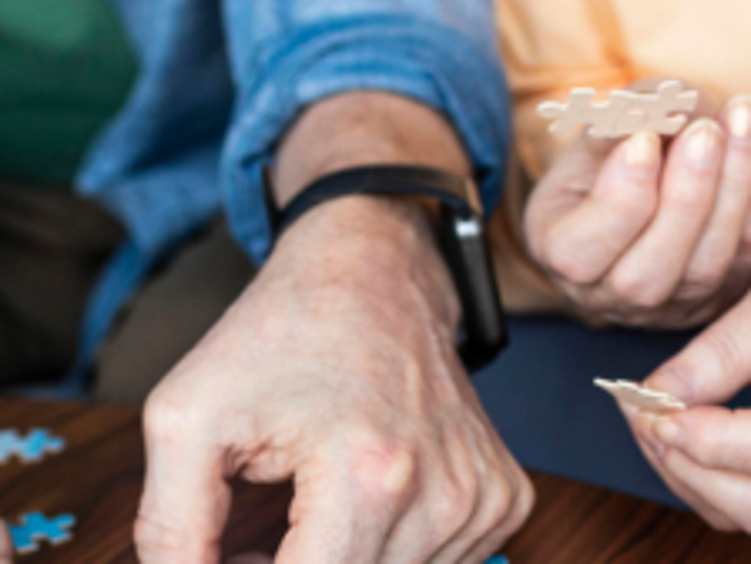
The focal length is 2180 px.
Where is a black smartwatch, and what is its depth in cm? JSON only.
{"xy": [450, 240], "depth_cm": 64.0}
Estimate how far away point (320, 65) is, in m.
0.720
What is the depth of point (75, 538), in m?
0.627
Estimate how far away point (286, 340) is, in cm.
57.0
